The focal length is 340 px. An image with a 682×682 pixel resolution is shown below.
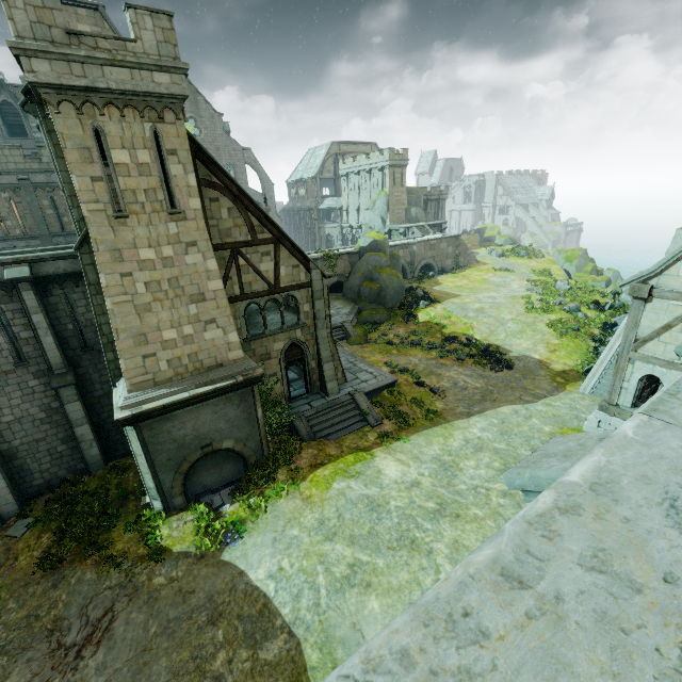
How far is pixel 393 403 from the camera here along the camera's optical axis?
20.2 meters

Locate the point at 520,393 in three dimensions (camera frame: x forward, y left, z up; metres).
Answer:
(20.80, -10.95, -3.22)

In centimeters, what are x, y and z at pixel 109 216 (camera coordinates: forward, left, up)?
(1082, 735, 394)

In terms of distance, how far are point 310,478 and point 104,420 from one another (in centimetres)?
1017

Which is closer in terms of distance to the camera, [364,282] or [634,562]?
[634,562]

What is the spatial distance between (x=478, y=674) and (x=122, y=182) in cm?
1357

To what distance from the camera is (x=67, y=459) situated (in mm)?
15688

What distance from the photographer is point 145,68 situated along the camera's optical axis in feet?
32.9

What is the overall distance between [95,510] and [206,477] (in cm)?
432

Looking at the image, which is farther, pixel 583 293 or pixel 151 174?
pixel 583 293

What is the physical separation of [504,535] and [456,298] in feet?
120

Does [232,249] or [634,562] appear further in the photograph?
[232,249]

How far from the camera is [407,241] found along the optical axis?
44062 millimetres

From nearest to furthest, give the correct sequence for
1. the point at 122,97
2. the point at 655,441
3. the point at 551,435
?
the point at 655,441 → the point at 122,97 → the point at 551,435

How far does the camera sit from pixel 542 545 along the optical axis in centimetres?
130

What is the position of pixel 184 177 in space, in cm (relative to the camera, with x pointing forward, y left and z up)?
(1162, 532, 558)

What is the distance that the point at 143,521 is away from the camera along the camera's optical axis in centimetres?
1338

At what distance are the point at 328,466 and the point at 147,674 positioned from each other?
8562 mm

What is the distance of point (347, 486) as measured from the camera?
1444cm

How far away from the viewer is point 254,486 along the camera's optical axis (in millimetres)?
15016

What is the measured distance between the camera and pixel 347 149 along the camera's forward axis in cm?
6606

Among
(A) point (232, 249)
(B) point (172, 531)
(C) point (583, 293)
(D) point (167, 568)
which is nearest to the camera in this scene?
(D) point (167, 568)

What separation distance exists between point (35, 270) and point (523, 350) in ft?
96.5
